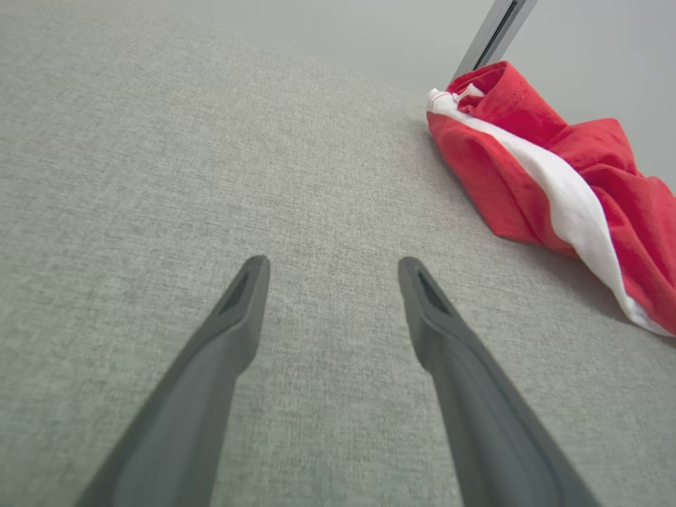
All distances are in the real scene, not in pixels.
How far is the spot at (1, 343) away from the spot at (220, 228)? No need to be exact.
8 cm

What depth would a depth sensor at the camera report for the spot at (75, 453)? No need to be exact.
9 cm

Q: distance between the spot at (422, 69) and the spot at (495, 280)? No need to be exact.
59 cm

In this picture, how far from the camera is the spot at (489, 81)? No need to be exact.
22 cm

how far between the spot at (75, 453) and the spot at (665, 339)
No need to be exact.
29 cm

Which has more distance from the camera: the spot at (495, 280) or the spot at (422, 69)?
the spot at (422, 69)

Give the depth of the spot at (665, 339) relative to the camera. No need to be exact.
20 cm

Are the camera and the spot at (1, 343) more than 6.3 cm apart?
yes

